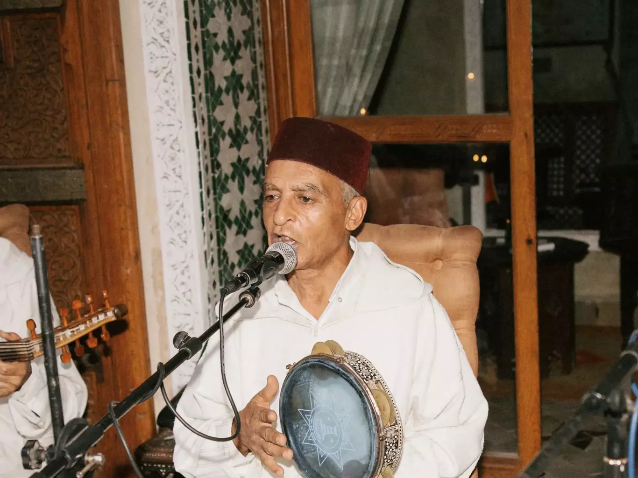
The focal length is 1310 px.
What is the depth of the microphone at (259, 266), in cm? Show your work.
Edges: (229, 293), (292, 244)
Real span across the view ≈ 15.0 cm
Span in the image = √((292 − 229)² + (293 − 244)²) = 80 px
Distance from the camera = focal length × real span / span in the image = 1310 × 15.0 / 80 = 245.6 cm
